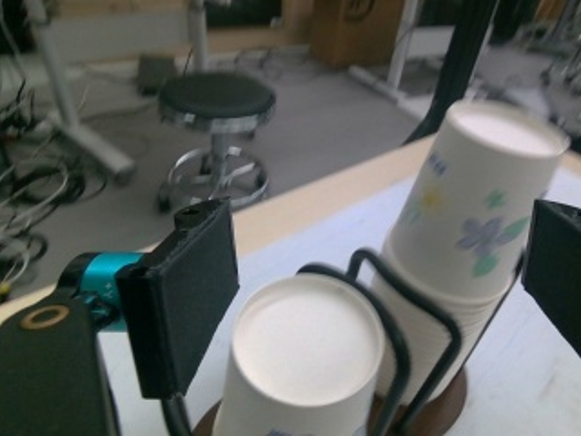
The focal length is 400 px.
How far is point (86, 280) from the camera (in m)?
0.077
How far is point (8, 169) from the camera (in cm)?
125.3
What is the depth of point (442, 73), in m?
1.391
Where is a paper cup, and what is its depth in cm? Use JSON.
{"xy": [309, 336], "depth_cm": 13.8}
